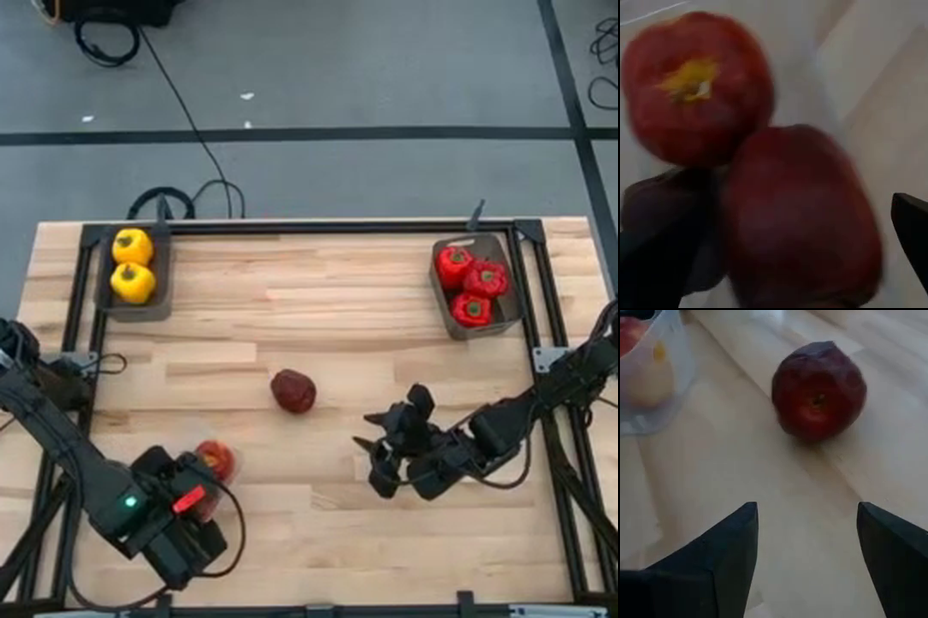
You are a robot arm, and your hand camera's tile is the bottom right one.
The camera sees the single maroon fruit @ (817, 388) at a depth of 19.5 centimeters.
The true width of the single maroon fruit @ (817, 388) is 7.0 centimeters.
